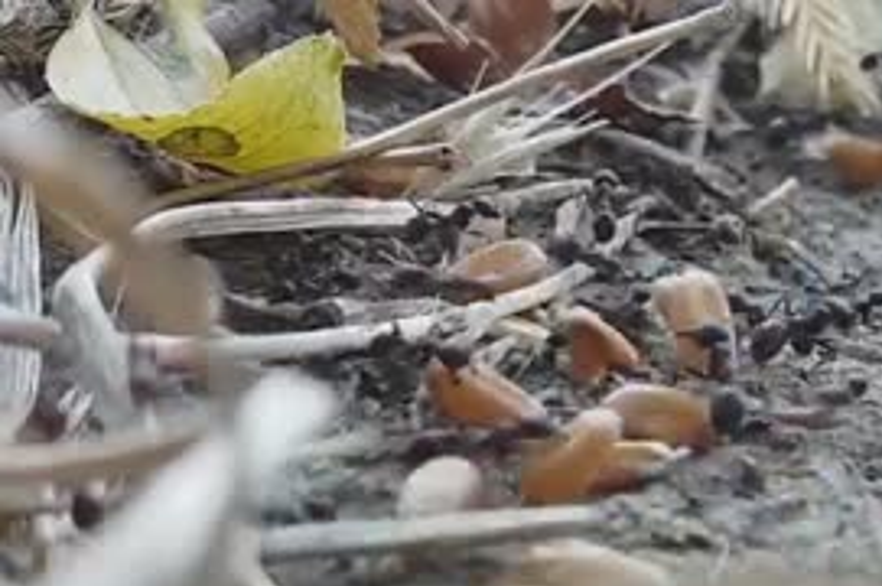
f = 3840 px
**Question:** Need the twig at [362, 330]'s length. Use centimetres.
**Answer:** 2.1 cm.

